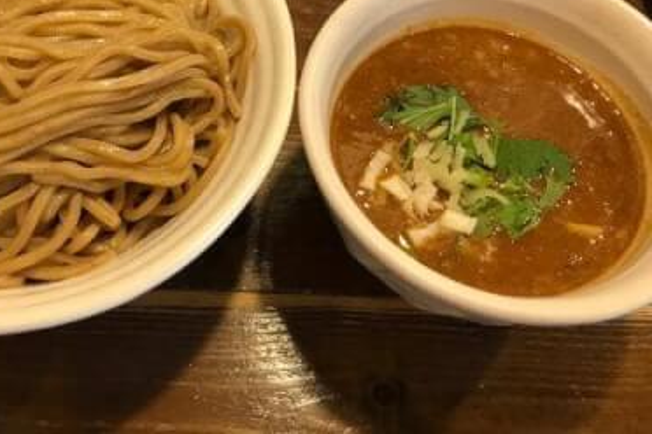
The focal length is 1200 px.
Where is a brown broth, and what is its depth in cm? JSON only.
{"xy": [524, 112], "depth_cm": 48.5}
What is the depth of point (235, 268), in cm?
50.8
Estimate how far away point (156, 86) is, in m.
0.460
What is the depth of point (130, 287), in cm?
41.5
